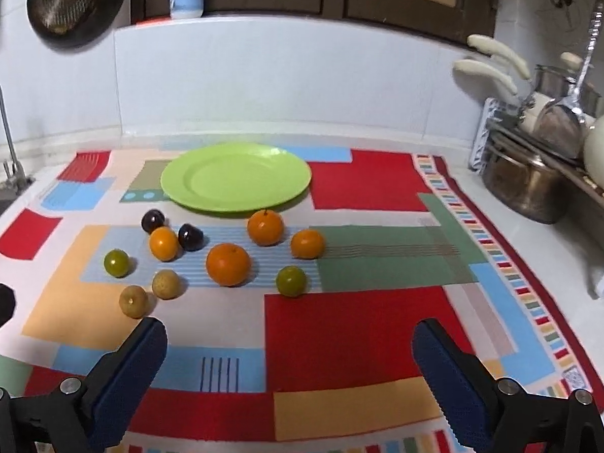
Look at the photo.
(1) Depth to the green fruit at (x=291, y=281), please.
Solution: 27.2 centimetres
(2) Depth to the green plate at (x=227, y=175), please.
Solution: 46.4 centimetres
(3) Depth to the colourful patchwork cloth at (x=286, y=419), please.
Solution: 18.5 centimetres
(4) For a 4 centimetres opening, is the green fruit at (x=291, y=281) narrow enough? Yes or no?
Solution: yes
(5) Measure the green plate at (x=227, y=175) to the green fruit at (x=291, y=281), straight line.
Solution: 24.9 centimetres
